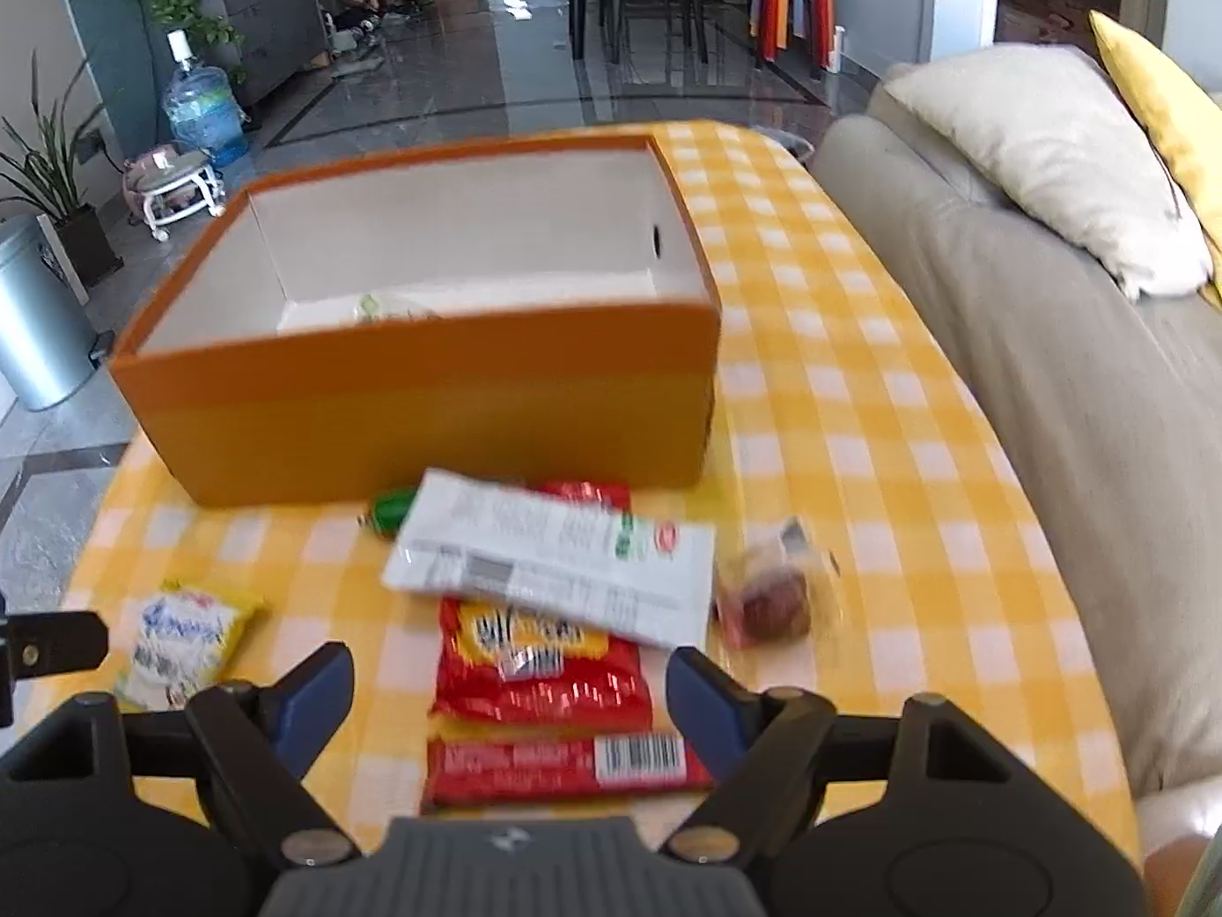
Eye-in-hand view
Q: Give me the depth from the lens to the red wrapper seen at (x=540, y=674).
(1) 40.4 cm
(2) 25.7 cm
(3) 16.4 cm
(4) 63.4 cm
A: (2)
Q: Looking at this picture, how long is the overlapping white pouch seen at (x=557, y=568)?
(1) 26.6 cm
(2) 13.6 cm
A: (2)
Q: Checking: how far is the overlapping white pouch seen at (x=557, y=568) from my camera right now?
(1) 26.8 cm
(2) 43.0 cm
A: (1)
